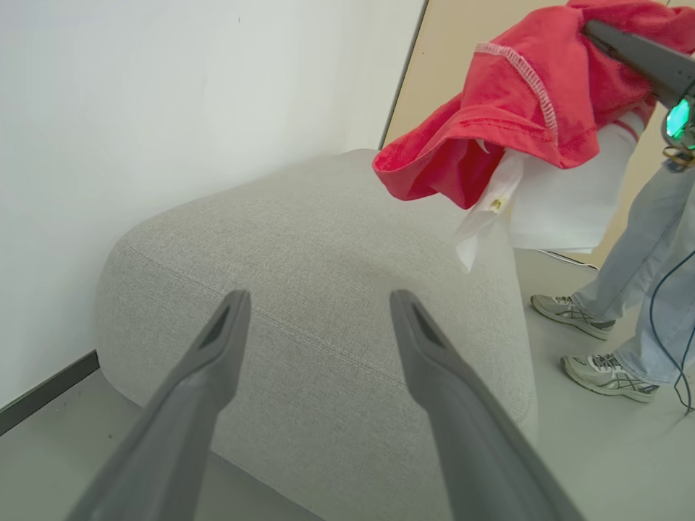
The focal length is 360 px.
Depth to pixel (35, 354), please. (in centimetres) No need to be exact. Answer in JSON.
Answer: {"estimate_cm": 48}
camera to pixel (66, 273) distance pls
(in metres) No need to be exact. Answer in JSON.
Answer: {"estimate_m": 0.47}
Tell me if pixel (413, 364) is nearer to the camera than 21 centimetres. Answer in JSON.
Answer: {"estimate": true}
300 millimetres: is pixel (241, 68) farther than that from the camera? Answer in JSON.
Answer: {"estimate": true}
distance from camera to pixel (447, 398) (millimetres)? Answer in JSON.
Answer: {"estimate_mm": 76}
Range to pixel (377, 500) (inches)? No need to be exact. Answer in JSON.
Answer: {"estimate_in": 14}
